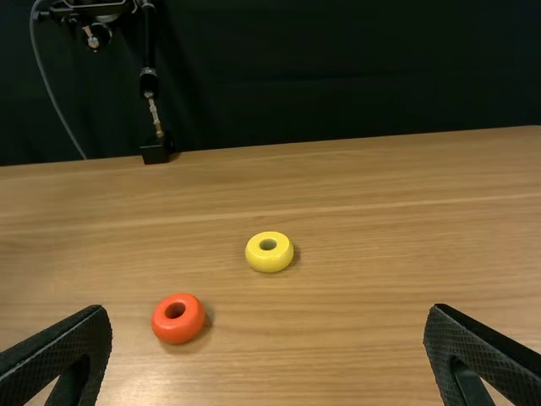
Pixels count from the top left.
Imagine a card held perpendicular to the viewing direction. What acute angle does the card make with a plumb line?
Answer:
32 degrees.
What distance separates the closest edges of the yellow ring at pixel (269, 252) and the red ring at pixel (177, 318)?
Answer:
2.6 inches.
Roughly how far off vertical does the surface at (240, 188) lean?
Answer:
90 degrees.
